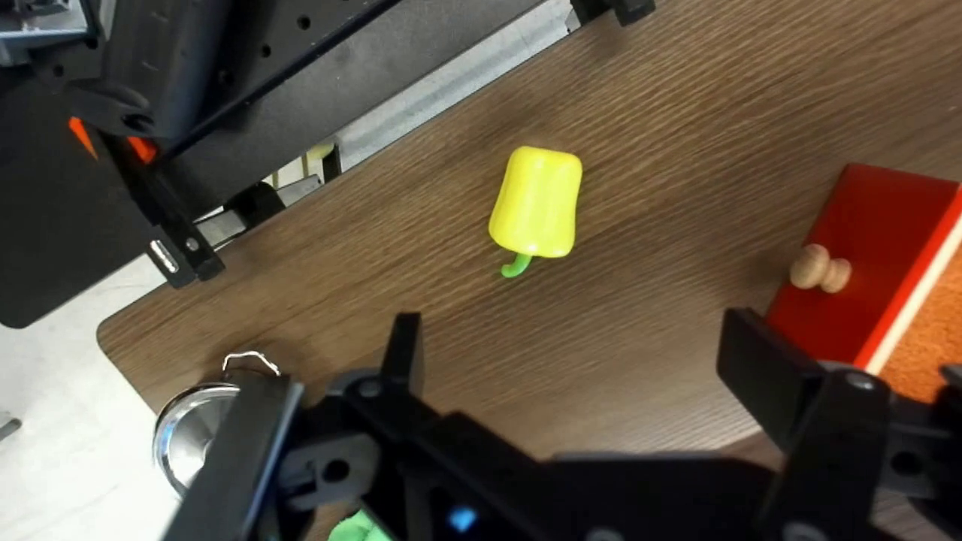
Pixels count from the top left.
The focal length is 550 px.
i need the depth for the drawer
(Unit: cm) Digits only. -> 26.3
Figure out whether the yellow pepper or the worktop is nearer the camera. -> yellow pepper
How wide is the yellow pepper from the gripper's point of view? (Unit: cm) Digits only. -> 4.7
